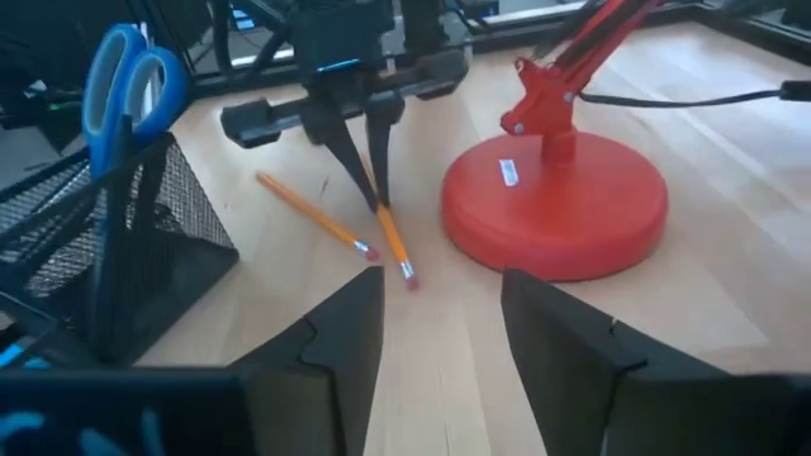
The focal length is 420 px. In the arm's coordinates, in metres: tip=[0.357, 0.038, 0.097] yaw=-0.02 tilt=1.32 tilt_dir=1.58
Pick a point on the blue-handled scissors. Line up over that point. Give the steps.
Blue-handled scissors: pixel (128, 63)
Going straight down, the gripper lands: below the image
Offset right in the image ≈ -0.159 m
Offset up in the image ≈ 0.162 m
Image right, in the arm's axes = (cos(yaw), sin(yaw)) = (cos(-0.02), sin(-0.02)) = (1.000, -0.020)
Image up, in the arm's axes = (-sin(yaw), cos(yaw)) = (0.020, 1.000)
Move = offset right · image right + offset up · image up = -0.159 · (1.000, -0.020) + 0.162 · (0.020, 1.000) = (-0.156, 0.165) m
New position = tip + move = (0.357, 0.038) + (-0.156, 0.165) = (0.201, 0.203) m
Distance to move = √((-0.156)² + 0.165²) = 0.227 m
Lined up to begin with (within 0.02 m)? 0.227 ≥ 0.02, so no
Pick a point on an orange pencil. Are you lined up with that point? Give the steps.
Orange pencil: pixel (271, 184)
Going straight down, the gripper lands: below the image
Offset right in the image ≈ -0.143 m
Offset up in the image ≈ 0.249 m
Image right, in the arm's axes = (cos(yaw), sin(yaw)) = (cos(-0.02), sin(-0.02)) = (1.000, -0.020)
Image up, in the arm's axes = (-sin(yaw), cos(yaw)) = (0.020, 1.000)
Move = offset right · image right + offset up · image up = -0.143 · (1.000, -0.020) + 0.249 · (0.020, 1.000) = (-0.138, 0.252) m
New position = tip + move = (0.357, 0.038) + (-0.138, 0.252) = (0.219, 0.290) m
Distance to move = √((-0.138)² + 0.252²) = 0.287 m
Lined up (within 0.02 m)? 0.287 ≥ 0.02, so no
